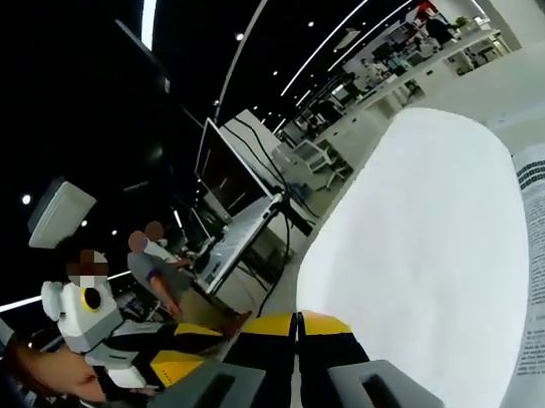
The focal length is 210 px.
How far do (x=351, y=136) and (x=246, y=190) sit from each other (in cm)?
233.6

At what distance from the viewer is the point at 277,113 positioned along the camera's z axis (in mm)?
5189

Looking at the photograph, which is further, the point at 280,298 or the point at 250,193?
the point at 250,193

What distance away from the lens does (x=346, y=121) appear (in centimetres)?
254.3

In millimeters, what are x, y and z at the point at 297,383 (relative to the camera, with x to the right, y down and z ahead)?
(24, 210, 181)

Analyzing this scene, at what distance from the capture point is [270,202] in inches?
18.07

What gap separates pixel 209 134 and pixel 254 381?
51.1 cm

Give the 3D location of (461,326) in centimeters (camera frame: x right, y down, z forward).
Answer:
(14.8, 9.5, 9.5)

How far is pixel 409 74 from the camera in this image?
1.733 m

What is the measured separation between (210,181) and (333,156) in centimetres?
271.2

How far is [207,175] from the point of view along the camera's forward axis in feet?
2.200

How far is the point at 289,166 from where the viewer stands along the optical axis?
12.415 feet

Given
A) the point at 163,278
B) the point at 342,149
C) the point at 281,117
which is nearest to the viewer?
the point at 163,278

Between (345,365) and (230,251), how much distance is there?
413 millimetres

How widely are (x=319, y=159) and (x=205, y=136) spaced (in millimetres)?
2830

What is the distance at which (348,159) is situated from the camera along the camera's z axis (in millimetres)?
2728

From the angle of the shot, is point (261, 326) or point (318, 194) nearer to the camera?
point (261, 326)

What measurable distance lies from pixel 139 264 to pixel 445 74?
3112mm

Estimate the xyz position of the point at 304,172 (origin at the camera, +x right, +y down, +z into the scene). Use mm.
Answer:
(541, -535, 3567)

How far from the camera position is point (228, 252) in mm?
464

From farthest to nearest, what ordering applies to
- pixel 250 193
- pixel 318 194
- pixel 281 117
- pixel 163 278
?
1. pixel 281 117
2. pixel 318 194
3. pixel 163 278
4. pixel 250 193

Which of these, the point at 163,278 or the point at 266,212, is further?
the point at 163,278

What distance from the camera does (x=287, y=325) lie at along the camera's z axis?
0.088 meters
